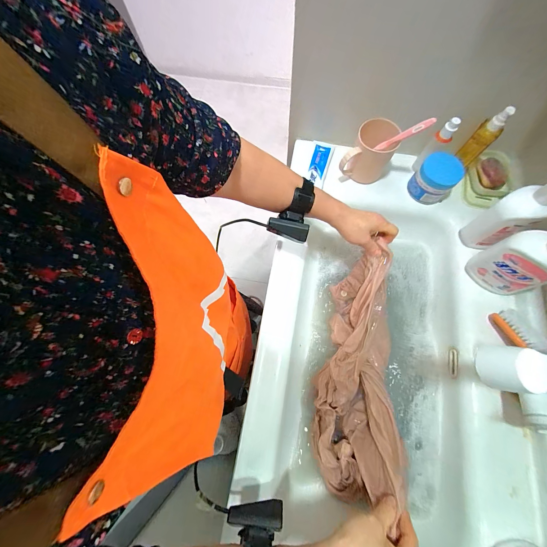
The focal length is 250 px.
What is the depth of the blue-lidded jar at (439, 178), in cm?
53.7
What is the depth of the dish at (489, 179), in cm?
55.1
